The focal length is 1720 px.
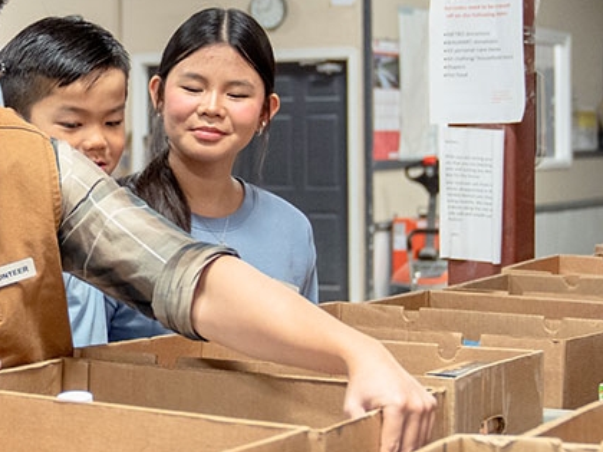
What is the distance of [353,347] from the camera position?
185 centimetres

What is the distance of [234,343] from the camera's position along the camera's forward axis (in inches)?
81.1

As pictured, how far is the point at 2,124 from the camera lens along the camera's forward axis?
7.29ft

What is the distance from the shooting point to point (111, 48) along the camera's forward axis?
308 cm

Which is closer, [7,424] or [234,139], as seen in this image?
[7,424]

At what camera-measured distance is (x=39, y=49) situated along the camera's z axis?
3.03m

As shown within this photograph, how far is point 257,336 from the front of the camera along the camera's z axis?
2.02 metres

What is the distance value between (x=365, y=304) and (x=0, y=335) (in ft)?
2.41

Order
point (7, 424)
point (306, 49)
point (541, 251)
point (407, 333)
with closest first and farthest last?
1. point (7, 424)
2. point (407, 333)
3. point (306, 49)
4. point (541, 251)

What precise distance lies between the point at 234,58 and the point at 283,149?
25.5ft

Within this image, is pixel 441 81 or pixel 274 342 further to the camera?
pixel 441 81

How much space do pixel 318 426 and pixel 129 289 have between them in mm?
390

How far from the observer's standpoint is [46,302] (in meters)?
2.18

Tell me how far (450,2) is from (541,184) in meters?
9.93

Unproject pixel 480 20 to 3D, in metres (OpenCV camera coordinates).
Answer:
(0.41, -0.48, 4.10)

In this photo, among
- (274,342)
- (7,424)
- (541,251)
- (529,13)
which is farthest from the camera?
(541,251)

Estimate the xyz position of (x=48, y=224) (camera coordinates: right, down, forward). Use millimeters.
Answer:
(-324, -2, 2182)

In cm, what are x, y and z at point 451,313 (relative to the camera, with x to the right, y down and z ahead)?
(22, 13, 263)

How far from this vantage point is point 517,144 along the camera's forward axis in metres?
4.15

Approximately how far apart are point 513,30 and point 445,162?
0.37 m

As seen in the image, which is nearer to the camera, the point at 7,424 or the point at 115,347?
the point at 7,424

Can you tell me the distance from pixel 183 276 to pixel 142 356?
11cm

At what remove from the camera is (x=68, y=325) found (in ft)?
7.26
